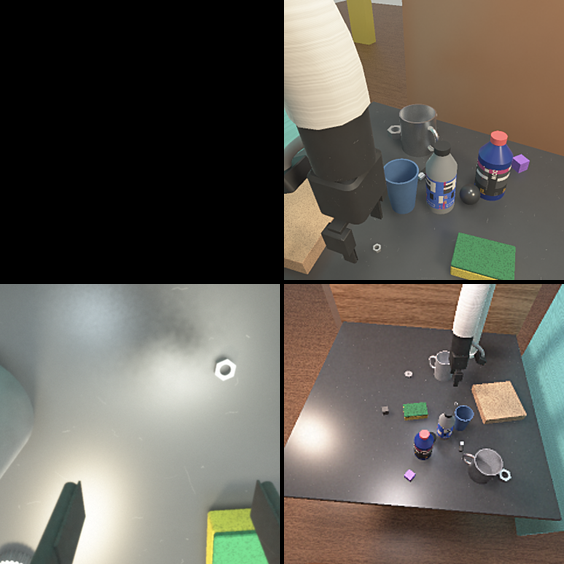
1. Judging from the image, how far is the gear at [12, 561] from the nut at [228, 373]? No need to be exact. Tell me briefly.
Roughly 26 centimetres in a straight line.
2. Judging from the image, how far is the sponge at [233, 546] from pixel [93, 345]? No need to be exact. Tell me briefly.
Roughly 20 centimetres in a straight line.
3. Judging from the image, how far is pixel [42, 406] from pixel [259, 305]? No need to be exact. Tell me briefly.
Roughly 17 centimetres in a straight line.
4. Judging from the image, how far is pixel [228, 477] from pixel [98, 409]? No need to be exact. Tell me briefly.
Roughly 12 centimetres in a straight line.
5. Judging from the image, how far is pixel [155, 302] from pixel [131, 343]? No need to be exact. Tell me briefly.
Roughly 3 centimetres in a straight line.
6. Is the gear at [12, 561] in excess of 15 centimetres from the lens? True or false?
True.
